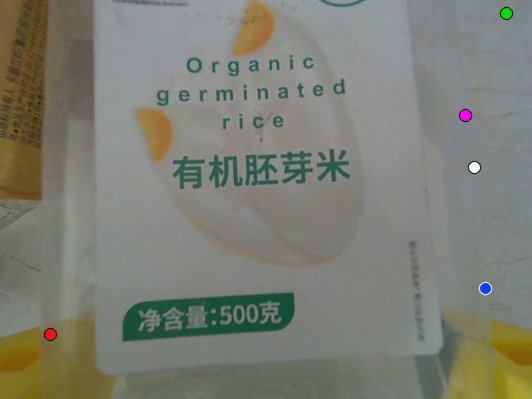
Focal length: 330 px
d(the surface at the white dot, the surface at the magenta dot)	19 millimetres
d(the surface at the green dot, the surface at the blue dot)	98 millimetres
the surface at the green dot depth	117 millimetres
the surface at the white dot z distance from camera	113 millimetres
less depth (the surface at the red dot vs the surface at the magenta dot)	The surface at the red dot
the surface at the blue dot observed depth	109 millimetres
